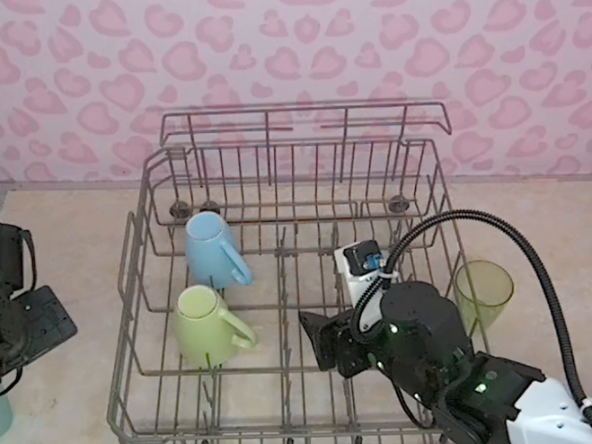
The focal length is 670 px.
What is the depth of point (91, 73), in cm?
109.0
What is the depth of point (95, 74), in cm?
109.0
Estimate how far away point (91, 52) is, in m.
1.059
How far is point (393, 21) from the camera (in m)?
1.021
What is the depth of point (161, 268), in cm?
110.1
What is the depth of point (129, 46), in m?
1.056
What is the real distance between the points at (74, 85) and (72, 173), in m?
0.193
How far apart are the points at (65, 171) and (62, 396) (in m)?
0.449
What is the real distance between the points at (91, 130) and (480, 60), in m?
0.663
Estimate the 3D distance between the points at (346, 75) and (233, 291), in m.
0.396
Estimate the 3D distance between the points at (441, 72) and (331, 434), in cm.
60.2
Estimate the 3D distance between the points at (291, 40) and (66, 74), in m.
0.366
